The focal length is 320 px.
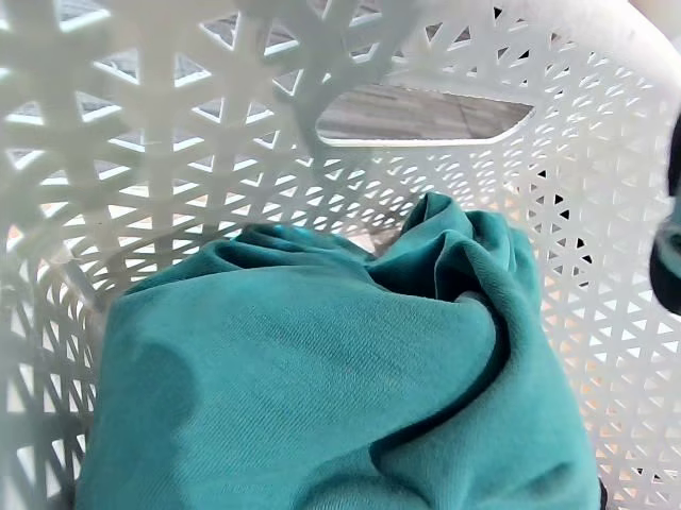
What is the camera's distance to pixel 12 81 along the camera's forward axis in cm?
3.8

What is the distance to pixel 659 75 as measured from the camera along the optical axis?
0.124 meters

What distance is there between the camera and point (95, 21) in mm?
40

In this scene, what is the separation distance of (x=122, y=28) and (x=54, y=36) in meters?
0.012

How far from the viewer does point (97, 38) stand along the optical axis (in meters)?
0.052

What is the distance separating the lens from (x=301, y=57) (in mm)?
85

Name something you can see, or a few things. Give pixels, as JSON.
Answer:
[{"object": "teal garment", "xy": [320, 372]}]

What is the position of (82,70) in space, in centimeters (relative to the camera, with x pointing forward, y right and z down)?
(6.2, -5.2, -3.7)

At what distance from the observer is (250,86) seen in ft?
0.288

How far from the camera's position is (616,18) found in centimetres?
8.8

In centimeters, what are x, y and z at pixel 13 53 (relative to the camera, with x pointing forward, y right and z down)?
(3.5, -3.8, -2.4)

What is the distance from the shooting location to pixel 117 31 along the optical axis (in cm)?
4.6
